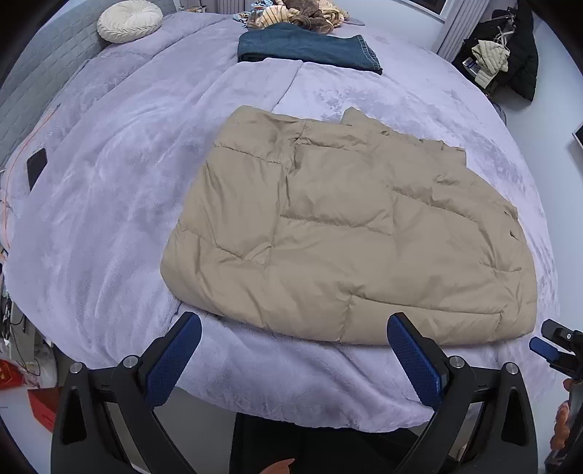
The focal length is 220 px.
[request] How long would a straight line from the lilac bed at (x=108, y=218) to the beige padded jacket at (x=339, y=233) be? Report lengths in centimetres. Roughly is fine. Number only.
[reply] 32
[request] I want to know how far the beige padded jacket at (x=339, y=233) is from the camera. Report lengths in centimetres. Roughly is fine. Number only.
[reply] 21
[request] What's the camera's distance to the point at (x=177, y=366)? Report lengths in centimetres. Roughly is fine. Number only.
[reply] 8
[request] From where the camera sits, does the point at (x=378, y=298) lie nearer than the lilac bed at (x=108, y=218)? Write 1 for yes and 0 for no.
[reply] 1
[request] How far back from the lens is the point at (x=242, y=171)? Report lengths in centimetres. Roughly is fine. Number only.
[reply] 23
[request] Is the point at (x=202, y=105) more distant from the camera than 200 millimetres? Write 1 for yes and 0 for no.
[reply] 1
